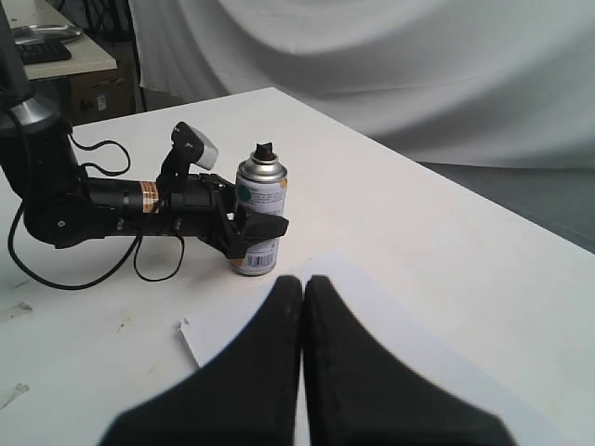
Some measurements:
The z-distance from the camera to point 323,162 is 81 centimeters.
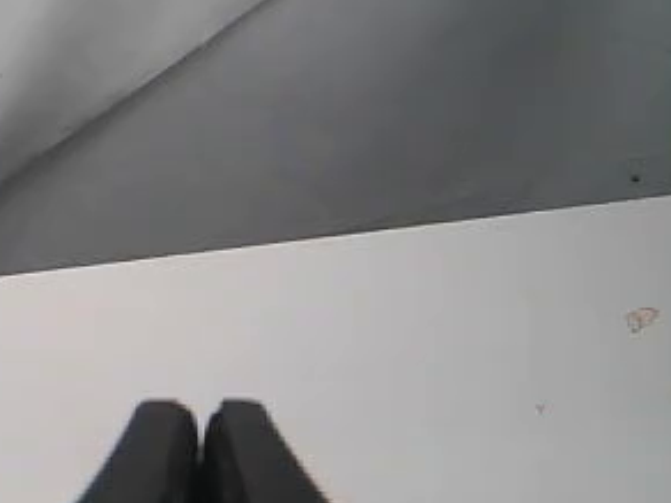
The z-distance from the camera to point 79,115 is 93 centimeters.
